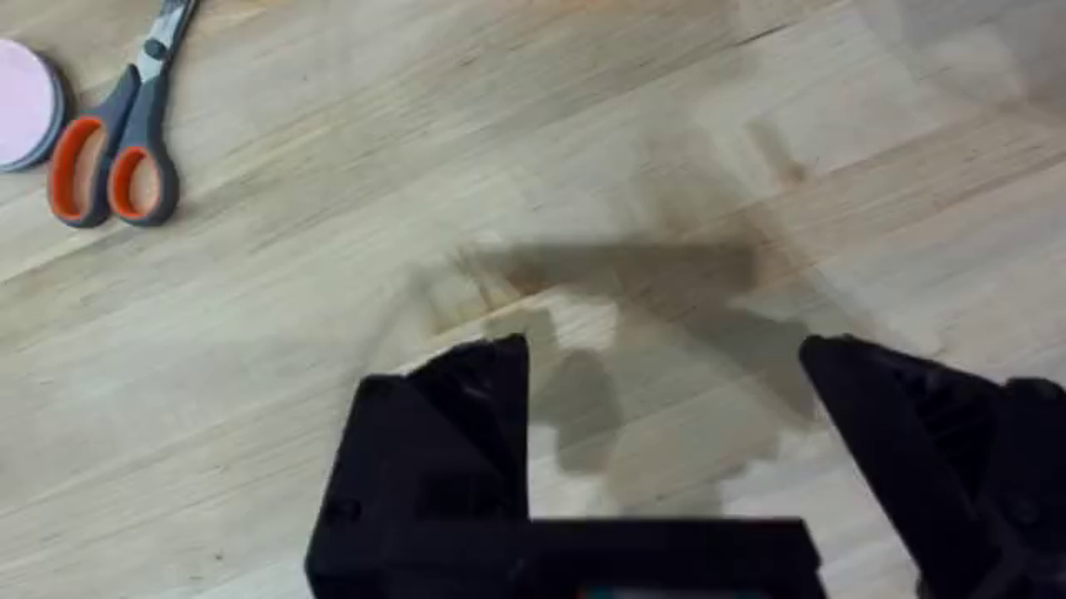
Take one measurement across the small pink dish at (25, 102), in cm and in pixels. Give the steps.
Physical span ≈ 6.8 cm
Edges: (33, 52), (33, 165)
Apparent span = 165 - 52 = 113 px
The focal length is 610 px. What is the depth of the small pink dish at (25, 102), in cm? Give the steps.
Depth = focal length * physical span / apparent span = 610 * 6.8 / 113 = 36.7 cm
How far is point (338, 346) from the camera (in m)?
0.371
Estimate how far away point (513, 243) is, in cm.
36.5
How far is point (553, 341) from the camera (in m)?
0.362
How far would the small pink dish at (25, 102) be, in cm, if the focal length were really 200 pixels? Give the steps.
Depth = focal length * physical span / apparent span = 200 * 6.8 / 113 = 12.0 cm
